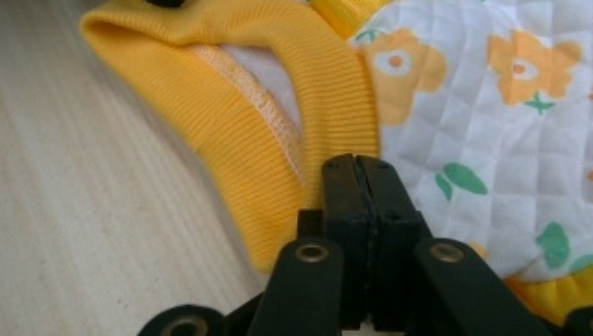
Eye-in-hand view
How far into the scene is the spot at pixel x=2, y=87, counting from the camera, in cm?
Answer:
14.8 cm
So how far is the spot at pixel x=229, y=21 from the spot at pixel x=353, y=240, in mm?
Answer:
75 mm
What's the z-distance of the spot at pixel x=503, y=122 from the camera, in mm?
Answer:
125 mm
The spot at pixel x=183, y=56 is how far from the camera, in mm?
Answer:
120 mm
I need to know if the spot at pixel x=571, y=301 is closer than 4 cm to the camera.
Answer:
no
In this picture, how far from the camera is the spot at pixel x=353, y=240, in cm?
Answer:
7.3 cm
